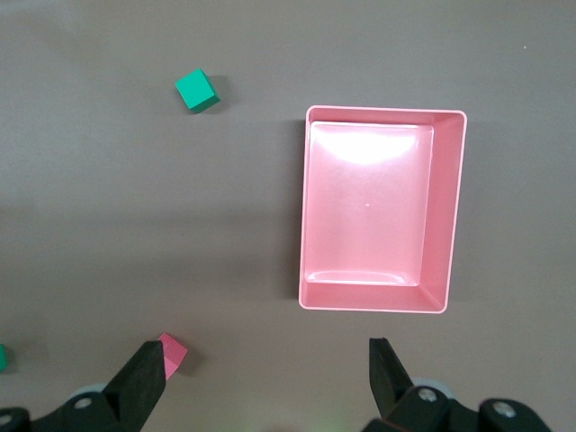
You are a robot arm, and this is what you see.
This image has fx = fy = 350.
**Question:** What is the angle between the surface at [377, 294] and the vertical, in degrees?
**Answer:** 6

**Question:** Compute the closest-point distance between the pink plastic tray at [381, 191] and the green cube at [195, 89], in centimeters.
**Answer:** 15.2

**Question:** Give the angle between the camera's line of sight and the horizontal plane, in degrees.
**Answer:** 81

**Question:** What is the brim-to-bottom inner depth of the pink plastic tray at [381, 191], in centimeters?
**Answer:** 9.3

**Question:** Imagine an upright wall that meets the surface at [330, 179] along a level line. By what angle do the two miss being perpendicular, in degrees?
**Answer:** 1

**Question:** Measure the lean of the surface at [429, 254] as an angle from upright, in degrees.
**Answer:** 5

